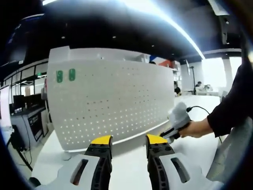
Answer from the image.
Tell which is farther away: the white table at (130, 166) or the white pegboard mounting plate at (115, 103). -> It's the white pegboard mounting plate.
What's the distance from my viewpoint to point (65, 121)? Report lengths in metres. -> Approximately 0.240 metres.
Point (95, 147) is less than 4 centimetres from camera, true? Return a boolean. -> False
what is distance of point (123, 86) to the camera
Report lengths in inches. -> 13.7 inches, roughly.
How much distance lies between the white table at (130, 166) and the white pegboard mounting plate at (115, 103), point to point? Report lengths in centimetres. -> roughly 24.8 centimetres
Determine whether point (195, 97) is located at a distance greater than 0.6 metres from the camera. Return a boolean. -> True
